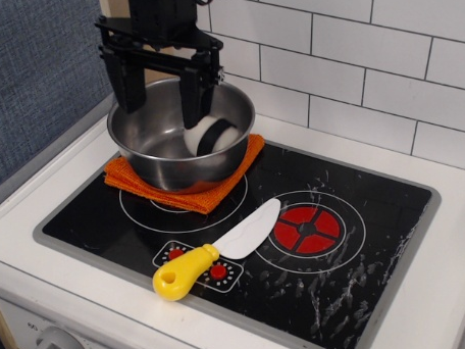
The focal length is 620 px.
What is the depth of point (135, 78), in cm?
47.6
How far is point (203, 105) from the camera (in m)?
0.470
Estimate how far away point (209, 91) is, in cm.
46.2
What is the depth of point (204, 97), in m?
0.467
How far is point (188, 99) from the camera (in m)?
0.445
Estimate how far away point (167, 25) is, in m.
0.424
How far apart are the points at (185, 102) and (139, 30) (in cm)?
5.8
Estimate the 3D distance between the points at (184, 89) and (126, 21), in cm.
6.8
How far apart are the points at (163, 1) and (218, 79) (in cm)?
6.2
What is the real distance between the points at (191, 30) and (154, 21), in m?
0.031
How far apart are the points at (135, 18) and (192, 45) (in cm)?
4.4
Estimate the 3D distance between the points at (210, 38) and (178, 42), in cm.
2.2
